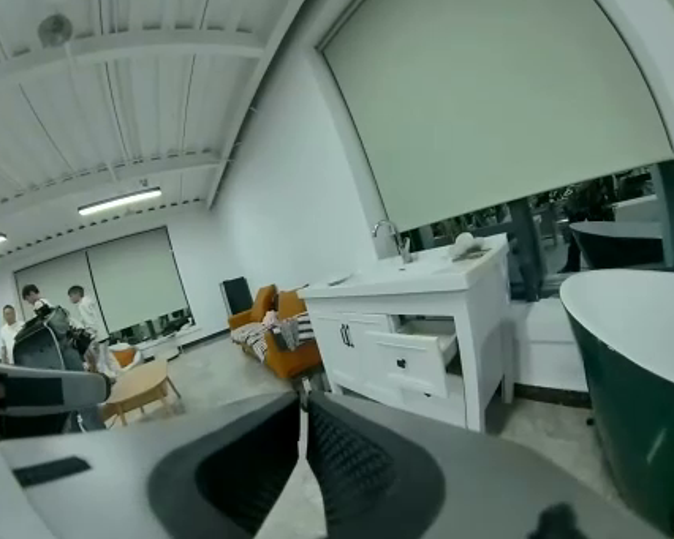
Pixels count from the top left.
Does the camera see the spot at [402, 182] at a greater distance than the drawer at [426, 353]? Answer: Yes
